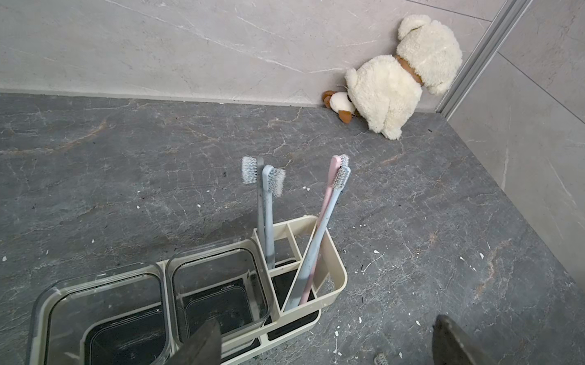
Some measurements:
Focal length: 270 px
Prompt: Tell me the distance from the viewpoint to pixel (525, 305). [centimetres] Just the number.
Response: 40.2

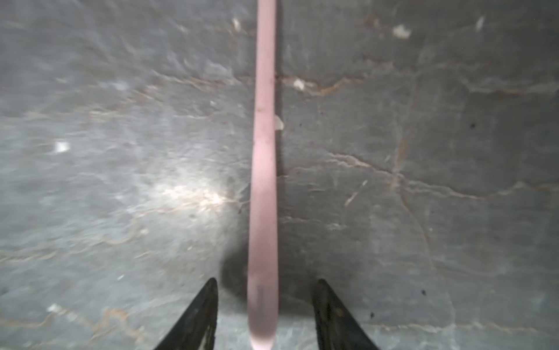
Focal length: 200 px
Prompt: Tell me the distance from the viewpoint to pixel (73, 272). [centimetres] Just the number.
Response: 10.6

